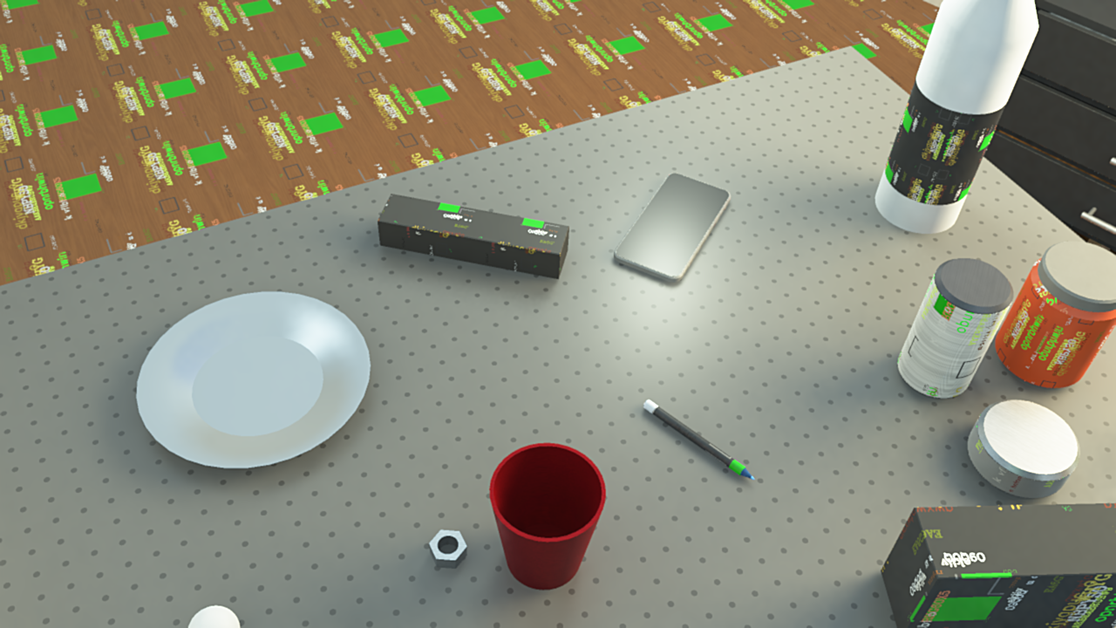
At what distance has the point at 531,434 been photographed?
3.023 feet

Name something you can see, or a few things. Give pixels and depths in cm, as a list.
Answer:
- pen (697,439): 91.6 cm
- cup (546,508): 84.5 cm

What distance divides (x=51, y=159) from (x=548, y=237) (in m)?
1.820

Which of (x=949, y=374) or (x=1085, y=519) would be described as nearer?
(x=1085, y=519)

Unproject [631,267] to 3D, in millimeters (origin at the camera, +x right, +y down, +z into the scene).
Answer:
(74, -47, 1065)

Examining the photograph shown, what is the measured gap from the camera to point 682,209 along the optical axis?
1.118 m

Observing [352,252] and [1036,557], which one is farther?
[352,252]

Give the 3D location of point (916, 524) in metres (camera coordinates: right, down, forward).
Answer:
(0.262, 0.154, 0.773)

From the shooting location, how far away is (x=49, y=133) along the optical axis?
2.484 meters

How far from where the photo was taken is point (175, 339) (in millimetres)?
956

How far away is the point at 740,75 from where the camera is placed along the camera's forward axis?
2.767 m

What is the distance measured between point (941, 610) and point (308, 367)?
56.3 centimetres

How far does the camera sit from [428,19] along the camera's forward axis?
9.458ft

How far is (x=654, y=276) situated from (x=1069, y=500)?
42.2 centimetres

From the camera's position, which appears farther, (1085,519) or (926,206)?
(926,206)

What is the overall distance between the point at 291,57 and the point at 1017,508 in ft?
7.716

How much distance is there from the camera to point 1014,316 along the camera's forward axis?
969 millimetres

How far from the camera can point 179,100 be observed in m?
2.591
